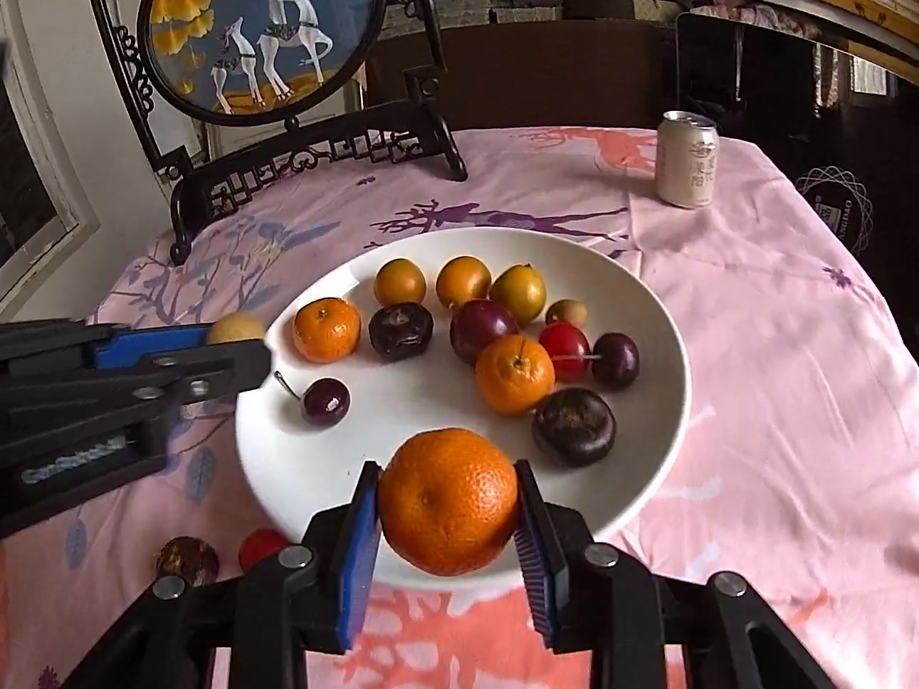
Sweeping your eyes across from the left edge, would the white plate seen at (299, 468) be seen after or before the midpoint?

before

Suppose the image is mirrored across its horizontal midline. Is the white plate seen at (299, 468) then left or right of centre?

left

